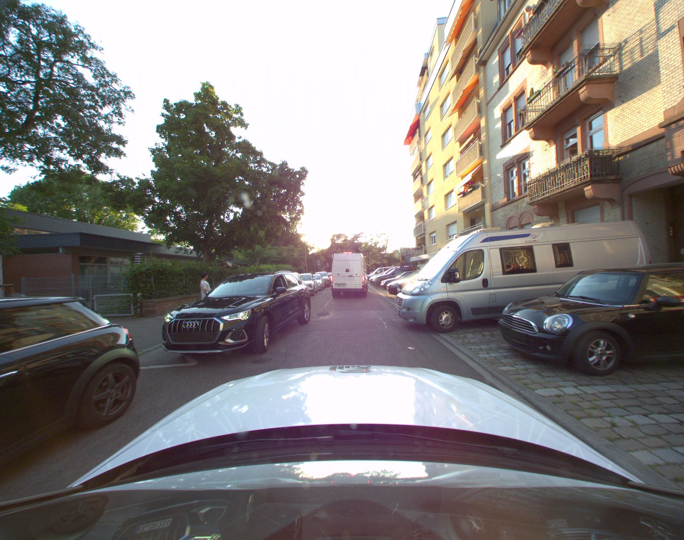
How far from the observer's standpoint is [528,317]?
157 inches

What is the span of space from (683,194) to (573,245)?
11.7 feet

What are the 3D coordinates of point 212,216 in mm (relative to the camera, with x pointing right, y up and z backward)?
(-7065, 2686, -13505)

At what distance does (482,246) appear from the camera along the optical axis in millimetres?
6276

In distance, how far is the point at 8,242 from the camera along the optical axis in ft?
34.4

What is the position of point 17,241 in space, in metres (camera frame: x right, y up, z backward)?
(-14.26, 1.15, -11.10)

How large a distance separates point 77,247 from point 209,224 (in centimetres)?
659

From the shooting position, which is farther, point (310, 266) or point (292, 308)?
point (310, 266)

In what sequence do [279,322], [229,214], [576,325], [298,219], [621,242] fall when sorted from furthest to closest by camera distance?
[298,219], [229,214], [621,242], [279,322], [576,325]

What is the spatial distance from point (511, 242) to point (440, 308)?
2386 mm

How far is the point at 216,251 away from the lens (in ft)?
57.3

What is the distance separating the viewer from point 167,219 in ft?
52.6

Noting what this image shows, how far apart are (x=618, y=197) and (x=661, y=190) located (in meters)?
1.19

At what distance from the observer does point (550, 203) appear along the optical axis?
11.0m

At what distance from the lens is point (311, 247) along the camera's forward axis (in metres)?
72.0

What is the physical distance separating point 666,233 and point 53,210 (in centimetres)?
7309

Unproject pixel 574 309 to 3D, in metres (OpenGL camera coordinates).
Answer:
(3.29, -0.58, -3.69)

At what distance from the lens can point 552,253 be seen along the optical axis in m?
6.21

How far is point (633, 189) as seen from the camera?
8117mm

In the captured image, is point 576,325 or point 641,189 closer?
point 576,325

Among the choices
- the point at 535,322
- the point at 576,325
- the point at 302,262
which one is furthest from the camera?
the point at 302,262

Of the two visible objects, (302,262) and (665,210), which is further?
(302,262)

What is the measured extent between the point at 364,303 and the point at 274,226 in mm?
9859
